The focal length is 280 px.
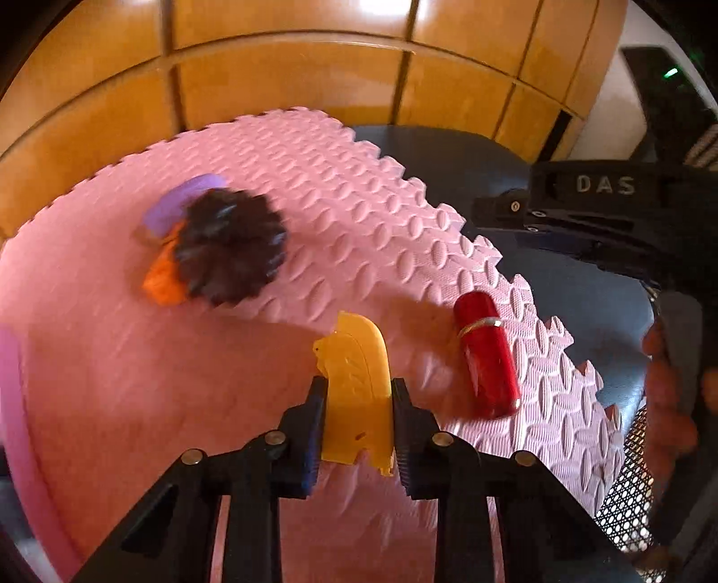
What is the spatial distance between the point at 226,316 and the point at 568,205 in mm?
167

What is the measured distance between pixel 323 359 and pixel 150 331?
11.1 centimetres

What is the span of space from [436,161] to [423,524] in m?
0.364

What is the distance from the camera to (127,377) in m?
0.110

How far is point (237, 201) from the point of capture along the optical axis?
12.9 cm

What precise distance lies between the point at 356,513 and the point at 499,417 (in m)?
0.082

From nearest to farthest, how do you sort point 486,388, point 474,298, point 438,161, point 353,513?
point 353,513, point 486,388, point 474,298, point 438,161

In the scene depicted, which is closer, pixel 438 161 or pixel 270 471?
pixel 270 471

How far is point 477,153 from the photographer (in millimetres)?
417

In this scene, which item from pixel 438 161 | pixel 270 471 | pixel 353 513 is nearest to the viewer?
pixel 270 471

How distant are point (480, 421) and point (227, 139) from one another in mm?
377

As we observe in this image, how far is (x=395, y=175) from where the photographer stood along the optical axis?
26.0 centimetres

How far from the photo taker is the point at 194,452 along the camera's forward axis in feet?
0.199

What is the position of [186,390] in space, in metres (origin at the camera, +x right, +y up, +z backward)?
(-0.089, -0.049, -0.115)

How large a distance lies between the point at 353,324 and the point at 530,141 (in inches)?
40.47

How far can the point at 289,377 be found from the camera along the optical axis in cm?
12.9

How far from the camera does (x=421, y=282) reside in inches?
7.00

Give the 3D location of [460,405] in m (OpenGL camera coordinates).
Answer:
(0.054, -0.060, -0.130)

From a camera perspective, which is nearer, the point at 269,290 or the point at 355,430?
the point at 355,430

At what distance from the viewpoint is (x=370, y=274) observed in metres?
0.176

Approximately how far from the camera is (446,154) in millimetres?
350

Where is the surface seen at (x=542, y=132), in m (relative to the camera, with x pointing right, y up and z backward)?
(0.666, 0.597, -0.719)

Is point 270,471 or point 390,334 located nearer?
point 270,471
